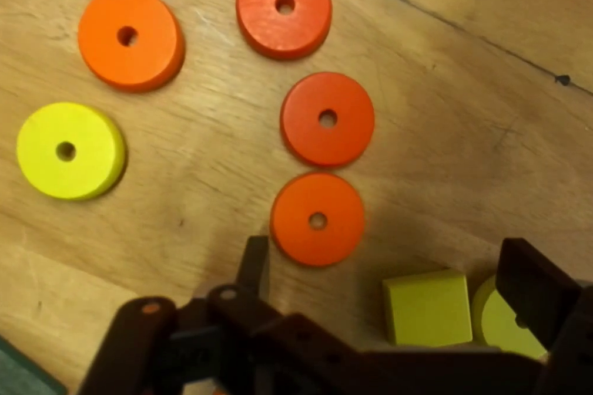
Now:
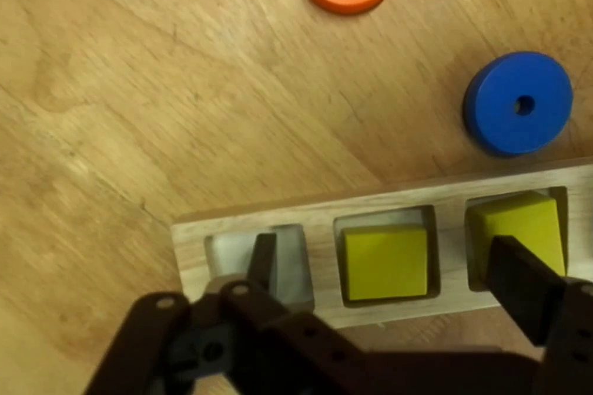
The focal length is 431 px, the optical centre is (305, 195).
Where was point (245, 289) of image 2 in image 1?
on the gripper
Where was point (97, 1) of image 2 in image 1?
out of view
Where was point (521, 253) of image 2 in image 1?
on the gripper
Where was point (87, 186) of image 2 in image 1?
out of view
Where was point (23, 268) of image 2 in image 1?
out of view
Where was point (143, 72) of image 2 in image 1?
out of view
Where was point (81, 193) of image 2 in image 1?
out of view
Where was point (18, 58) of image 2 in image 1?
out of view
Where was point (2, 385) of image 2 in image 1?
out of view
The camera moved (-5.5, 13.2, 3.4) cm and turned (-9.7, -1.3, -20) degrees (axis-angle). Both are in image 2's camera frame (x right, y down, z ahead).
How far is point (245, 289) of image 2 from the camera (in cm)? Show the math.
Match in image 1: it moves with the camera, so can't triangulate
Estimated depth: about 11.7 cm
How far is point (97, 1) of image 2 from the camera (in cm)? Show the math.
Match in image 1: out of view, so can't triangulate
Estimated depth: about 15.8 cm
